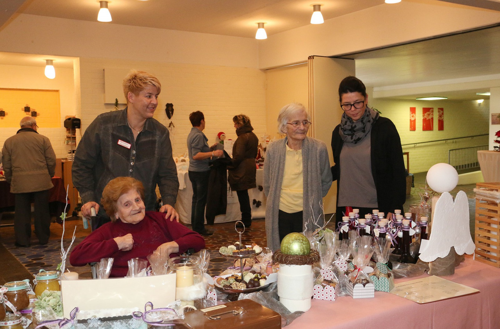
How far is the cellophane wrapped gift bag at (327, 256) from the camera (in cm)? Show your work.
Edges: (330, 230), (324, 299)
True span ≈ 29.4 cm
Span in the image = √((330 − 324)² + (299 − 230)²) = 69 px
Focal length ≈ 460 px
Depth = focal length × true span ÷ span in the image = 460 × 29.4 ÷ 69 = 196.0 cm
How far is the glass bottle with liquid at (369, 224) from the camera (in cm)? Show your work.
Edges: (368, 213), (369, 235)
True span ≈ 10.5 cm
Span in the image = √((369 − 368)² + (235 − 213)²) = 22 px
Depth = focal length × true span ÷ span in the image = 460 × 10.5 ÷ 22 = 219.5 cm
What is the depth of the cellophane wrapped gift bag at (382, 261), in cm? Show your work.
Edges: (379, 237), (381, 291)
True span ≈ 23.0 cm
Span in the image = √((381 − 379)² + (291 − 237)²) = 54 px
Depth = focal length × true span ÷ span in the image = 460 × 23.0 ÷ 54 = 195.9 cm
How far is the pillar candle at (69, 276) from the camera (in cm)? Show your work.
Edges: (61, 276), (78, 276)
True span ≈ 6.3 cm
Span in the image = 78 − 61 = 17 px
Depth = focal length × true span ÷ span in the image = 460 × 6.3 ÷ 17 = 170.5 cm
